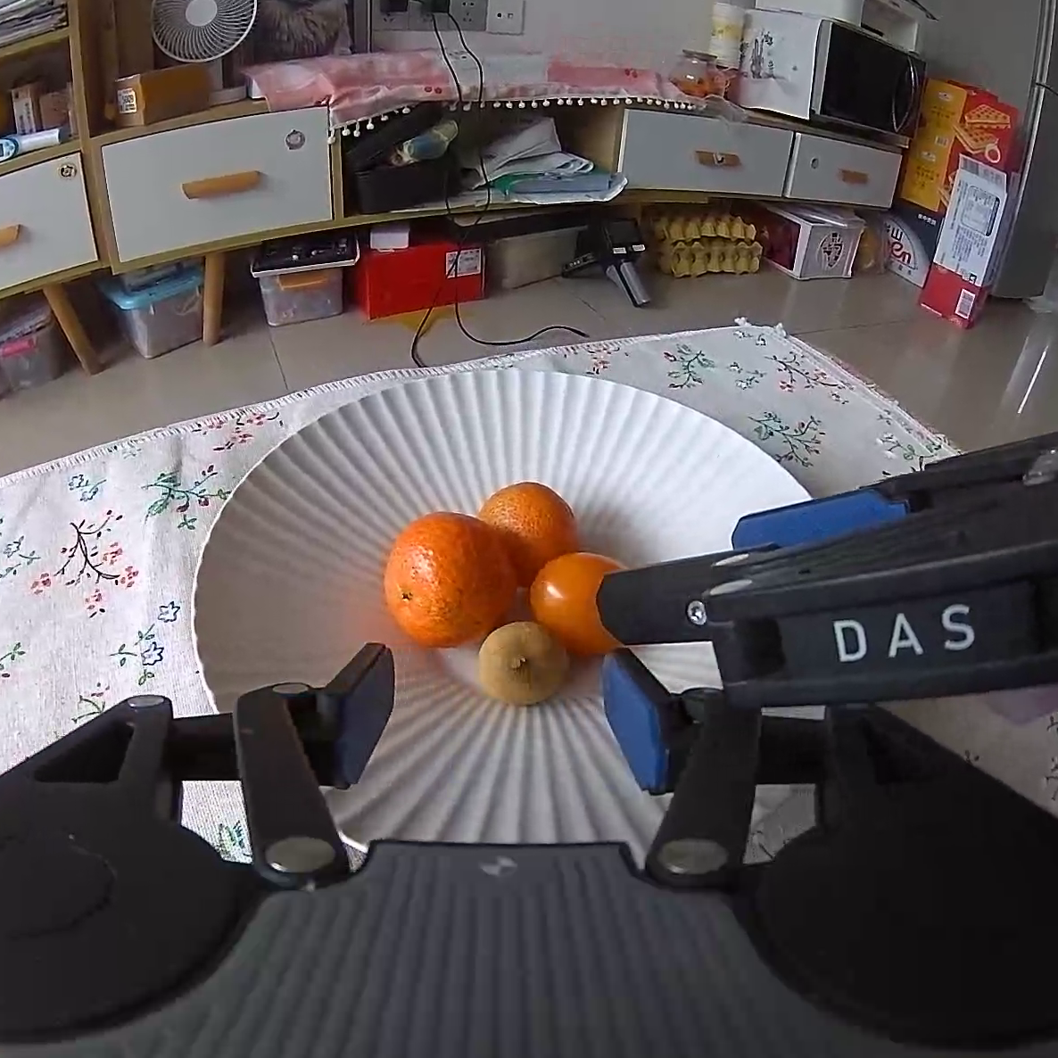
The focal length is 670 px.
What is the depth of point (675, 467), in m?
0.256
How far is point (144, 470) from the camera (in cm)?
27.8
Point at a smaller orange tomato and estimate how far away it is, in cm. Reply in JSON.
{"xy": [565, 589], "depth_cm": 20.0}
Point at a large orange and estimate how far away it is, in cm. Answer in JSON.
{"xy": [451, 584], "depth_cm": 19.3}
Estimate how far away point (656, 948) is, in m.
0.047
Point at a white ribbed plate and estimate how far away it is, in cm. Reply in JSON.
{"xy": [659, 480], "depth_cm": 25.6}
